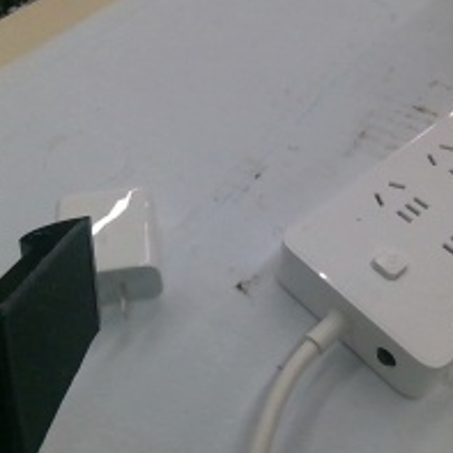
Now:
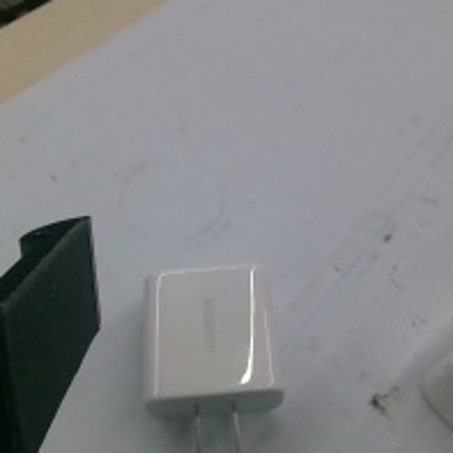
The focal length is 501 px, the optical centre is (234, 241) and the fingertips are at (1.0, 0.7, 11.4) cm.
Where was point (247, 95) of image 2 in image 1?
[151, 82]
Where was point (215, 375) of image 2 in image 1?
[104, 260]
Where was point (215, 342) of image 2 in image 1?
[106, 239]
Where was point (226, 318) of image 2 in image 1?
[114, 222]
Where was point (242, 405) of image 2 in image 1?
[130, 288]
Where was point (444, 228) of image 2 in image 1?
[303, 167]
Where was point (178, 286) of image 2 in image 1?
[77, 205]
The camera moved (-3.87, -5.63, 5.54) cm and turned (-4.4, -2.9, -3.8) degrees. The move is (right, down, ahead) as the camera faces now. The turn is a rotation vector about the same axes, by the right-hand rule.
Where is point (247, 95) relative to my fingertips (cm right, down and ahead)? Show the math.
Match in image 1: (151, 82)
Lens distortion: small
With the camera's turn undone = (151, 82) rotated by (4.4, 2.9, 3.8) degrees = (187, 35)
Disparity in x = 187 - 247 = -60 px
Pixels from centre = 187 - 234 = -47 px
Depth = (focal length · move right - pixels from centre · move ahead) / disparity = (501 · (-3.87) - (-47) · 5.54) / (-60) = (-1938.87 - (-260.38)) / (-60) = -1678.49 / (-60) = 28.0 cm
Right of the camera = (x - centre x) · depth / focal length = (247 - 234) · 28.0 / 501 = 0.7 cm
Down from the camera = (y - centre y) · depth / focal length = (95 - 241) · 28.0 / 501 = -8.2 cm
Offset = (right, down, depth) - fingertips = (0.7, -8.2, 28.0) - (1.0, 0.7, 11.4) = (-0.3, -8.9, 16.6) cm
Would the fingertips close on that exact spot? no
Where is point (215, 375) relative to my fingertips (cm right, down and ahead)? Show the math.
Match in image 1: (104, 260)
Lens distortion: small
With the camera's turn undone = (104, 260) rotated by (4.4, 2.9, 3.8) degrees = (131, 214)
Disparity in y = 214 - 375 = -161 px
Pixels from centre = 214 - 241 = -27 px
Depth = (focal length · move down - pixels from centre · move ahead) / disparity = (501 · (-5.63) - (-27) · 5.54) / (-161) = (-2820.63 - (-149.58)) / (-161) = -2671.05 / (-161) = 16.6 cm
Right of the camera = (x - centre x) · depth / focal length = (215 - 234) · 16.6 / 501 = -0.6 cm
Down from the camera = (y - centre y) · depth / focal length = (375 - 241) · 16.6 / 501 = 4.4 cm
Offset = (right, down, depth) - fingertips = (-0.6, 4.4, 16.6) - (1.0, 0.7, 11.4) = (-1.6, 3.7, 5.2) cm
Would the fingertips close on that exact spot? no
